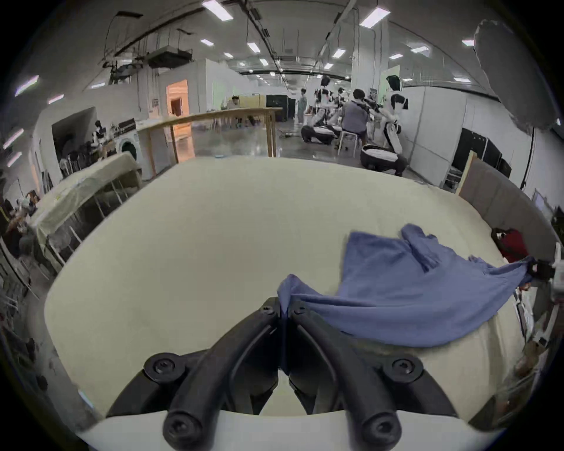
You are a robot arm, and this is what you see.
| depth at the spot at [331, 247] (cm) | 36.7 |
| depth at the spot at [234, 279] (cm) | 29.4 |
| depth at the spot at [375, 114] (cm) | 181.2 |
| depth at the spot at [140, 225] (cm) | 40.6 |
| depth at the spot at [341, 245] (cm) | 37.1 |
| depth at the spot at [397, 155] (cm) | 192.7 |
